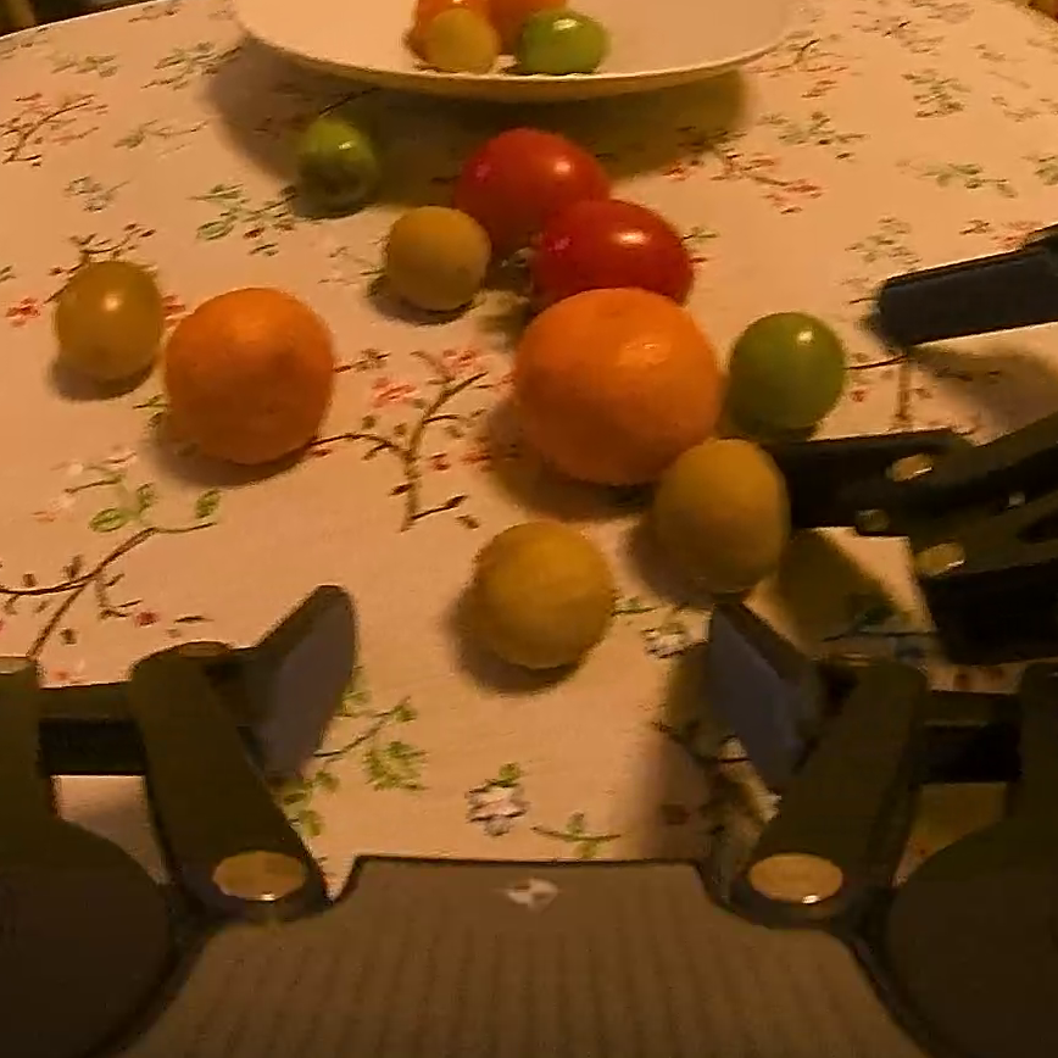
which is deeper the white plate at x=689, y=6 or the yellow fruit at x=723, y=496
the white plate

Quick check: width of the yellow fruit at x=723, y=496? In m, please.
about 0.028 meters

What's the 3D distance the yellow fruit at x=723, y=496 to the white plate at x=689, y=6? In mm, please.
about 253 millimeters

